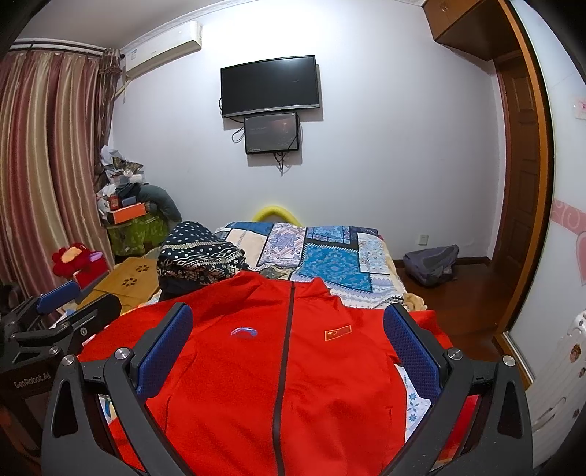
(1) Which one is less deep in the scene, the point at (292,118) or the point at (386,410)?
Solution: the point at (386,410)
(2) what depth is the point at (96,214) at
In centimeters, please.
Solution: 142.0 cm
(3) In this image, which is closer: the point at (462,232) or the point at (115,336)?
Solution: the point at (115,336)
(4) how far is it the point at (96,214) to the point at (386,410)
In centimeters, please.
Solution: 218.5 cm
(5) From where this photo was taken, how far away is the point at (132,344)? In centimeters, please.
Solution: 44.1 cm
